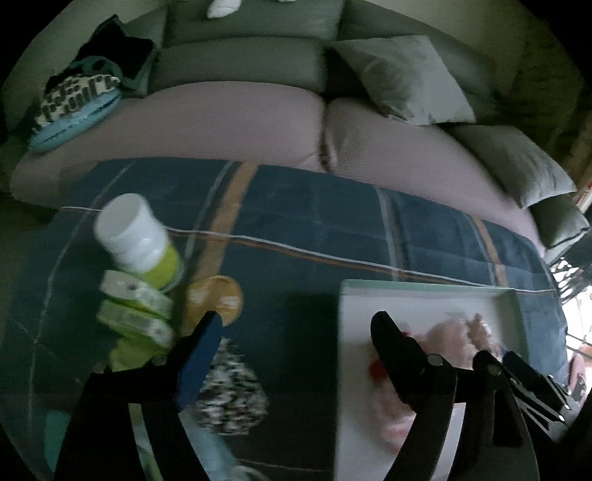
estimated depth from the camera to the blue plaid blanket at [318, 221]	10.5 in.
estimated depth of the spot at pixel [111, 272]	5.6 in.
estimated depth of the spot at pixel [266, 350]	7.1 in.
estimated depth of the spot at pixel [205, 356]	3.3 in.
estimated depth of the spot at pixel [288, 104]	20.1 in.
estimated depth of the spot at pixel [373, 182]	14.2 in.
